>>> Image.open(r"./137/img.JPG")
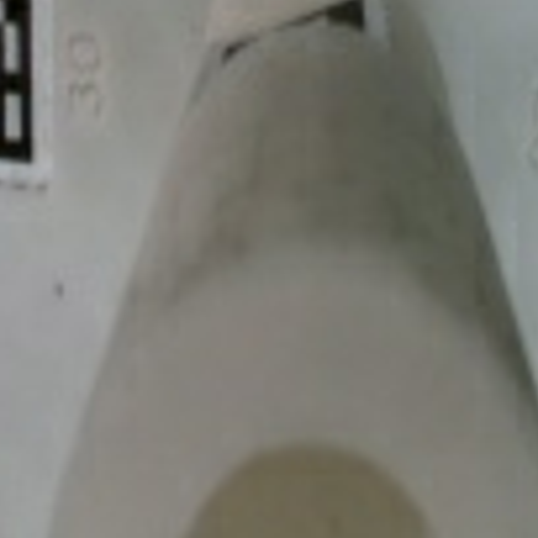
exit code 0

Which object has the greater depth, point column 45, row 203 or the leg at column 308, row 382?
Point column 45, row 203 is the farther one.
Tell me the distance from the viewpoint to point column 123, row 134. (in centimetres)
15.6 centimeters or so.
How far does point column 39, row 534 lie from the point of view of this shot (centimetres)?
It's 17.5 centimeters away.
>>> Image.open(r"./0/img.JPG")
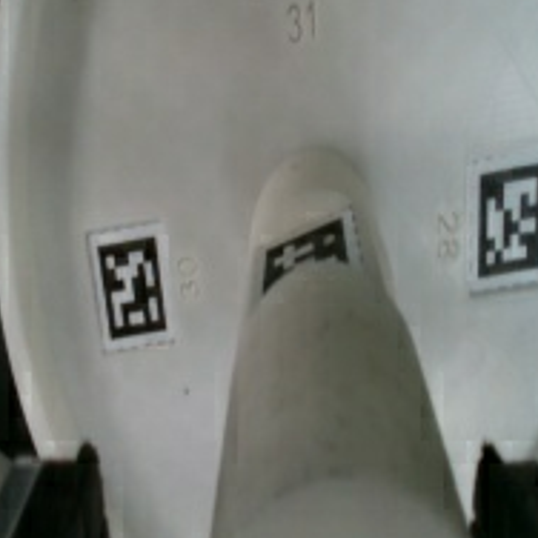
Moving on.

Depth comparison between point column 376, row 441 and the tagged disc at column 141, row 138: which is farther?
The tagged disc at column 141, row 138.
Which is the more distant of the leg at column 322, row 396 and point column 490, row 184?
Point column 490, row 184, by depth.
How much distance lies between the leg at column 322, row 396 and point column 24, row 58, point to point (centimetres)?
Best guess: 11.2 centimeters.
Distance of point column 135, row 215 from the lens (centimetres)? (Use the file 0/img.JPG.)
Maybe 15.1 centimeters.
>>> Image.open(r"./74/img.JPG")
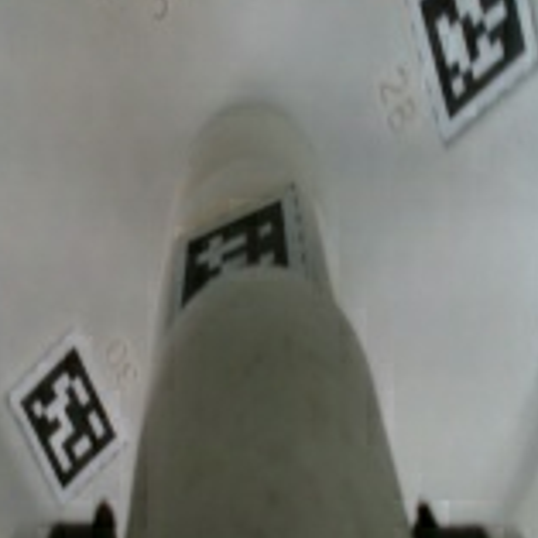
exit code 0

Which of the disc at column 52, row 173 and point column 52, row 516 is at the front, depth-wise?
The disc at column 52, row 173, it seems.
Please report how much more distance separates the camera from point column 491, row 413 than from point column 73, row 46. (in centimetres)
2.9 centimeters more distance.
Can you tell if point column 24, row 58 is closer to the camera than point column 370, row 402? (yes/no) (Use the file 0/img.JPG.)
No
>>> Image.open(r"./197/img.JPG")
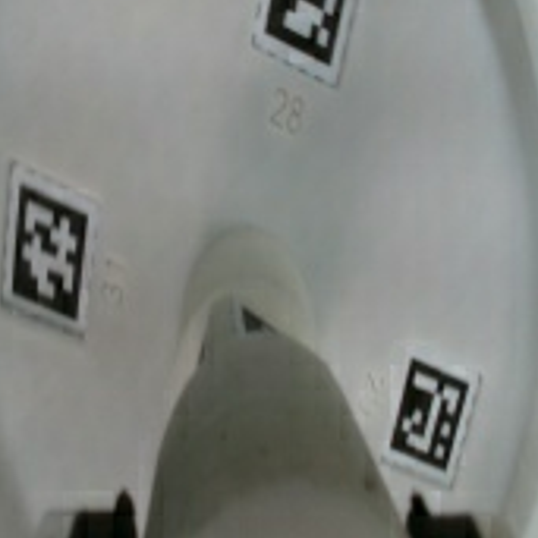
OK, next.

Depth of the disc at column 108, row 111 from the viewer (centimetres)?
It's 14.4 centimeters away.
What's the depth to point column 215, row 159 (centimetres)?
The camera is 14.8 centimeters from point column 215, row 159.
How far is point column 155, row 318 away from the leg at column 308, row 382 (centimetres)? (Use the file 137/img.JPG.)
Looks like 1.2 centimeters.
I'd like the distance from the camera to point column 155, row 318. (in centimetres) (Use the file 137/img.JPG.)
Roughly 6.5 centimeters.
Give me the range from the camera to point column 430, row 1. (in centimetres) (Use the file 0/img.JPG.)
The camera is 13.3 centimeters from point column 430, row 1.
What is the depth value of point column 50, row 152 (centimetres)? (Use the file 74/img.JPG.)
Estimated at 14.1 centimeters.
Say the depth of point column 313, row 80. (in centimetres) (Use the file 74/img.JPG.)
Roughly 14.0 centimeters.
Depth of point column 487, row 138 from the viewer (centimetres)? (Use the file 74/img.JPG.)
About 14.5 centimeters.
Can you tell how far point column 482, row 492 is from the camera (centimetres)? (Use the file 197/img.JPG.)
It's 17.5 centimeters away.
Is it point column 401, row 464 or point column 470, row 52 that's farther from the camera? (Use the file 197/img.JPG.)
I'd go with point column 401, row 464.
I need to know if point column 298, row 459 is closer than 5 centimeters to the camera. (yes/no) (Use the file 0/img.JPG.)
No
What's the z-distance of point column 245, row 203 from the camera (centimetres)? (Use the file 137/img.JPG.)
Around 7.0 centimeters.
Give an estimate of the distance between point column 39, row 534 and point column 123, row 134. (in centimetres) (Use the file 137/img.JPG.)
Roughly 5.3 centimeters.
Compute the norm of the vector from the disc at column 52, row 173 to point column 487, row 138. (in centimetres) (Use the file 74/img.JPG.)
Looks like 11.5 centimeters.
